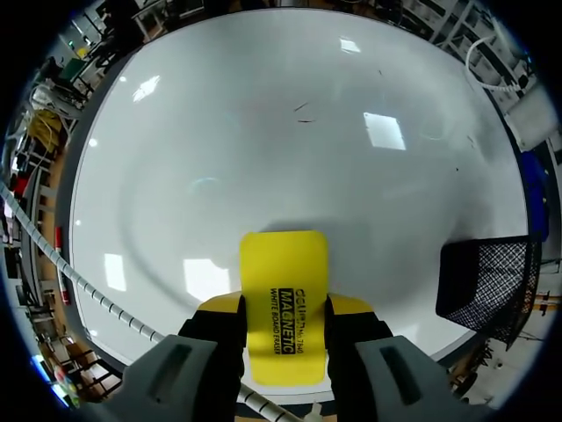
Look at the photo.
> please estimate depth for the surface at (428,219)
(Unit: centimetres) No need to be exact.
13 cm
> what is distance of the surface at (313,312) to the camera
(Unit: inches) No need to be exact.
3 in
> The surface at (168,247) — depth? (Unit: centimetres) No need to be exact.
13 cm
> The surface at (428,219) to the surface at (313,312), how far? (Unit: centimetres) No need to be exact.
13 cm
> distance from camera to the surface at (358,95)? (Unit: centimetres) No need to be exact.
15 cm
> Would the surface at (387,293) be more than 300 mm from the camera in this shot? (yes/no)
no
